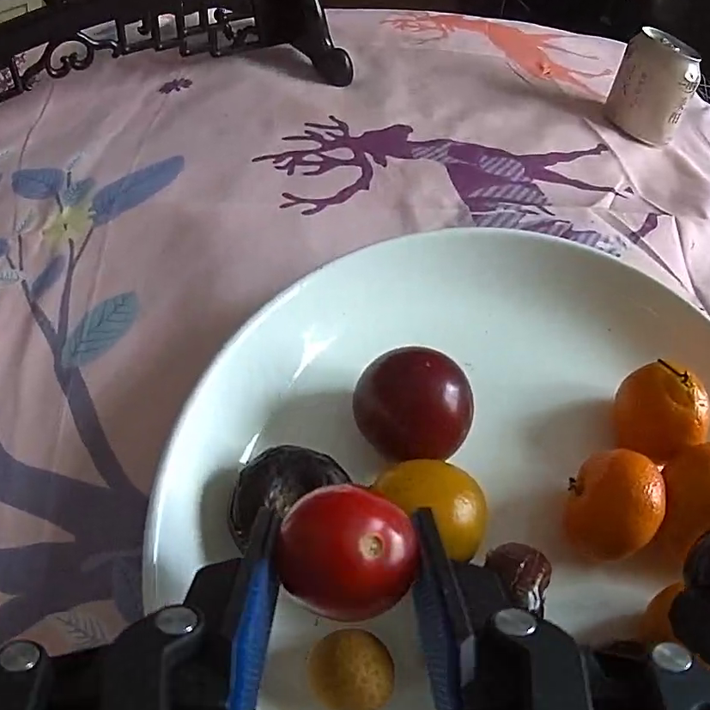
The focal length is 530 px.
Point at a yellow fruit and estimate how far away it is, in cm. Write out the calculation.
Location: (451, 505)
Edges: (397, 463), (484, 536)
Size in the image = √((484 − 397)² + (536 − 463)²) = 114 px
Actual size ≈ 3.3 cm
Distance = focal length × actual size / size in the image = 530 × 3.3 / 114 = 15.3 cm
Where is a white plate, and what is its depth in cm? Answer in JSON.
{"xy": [515, 290], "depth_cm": 21.1}
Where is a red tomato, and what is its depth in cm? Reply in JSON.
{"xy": [348, 562], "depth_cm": 9.8}
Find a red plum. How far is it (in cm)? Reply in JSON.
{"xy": [414, 403], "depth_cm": 15.9}
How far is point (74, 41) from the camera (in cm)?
27.9
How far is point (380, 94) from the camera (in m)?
0.34
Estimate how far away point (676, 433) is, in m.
0.16
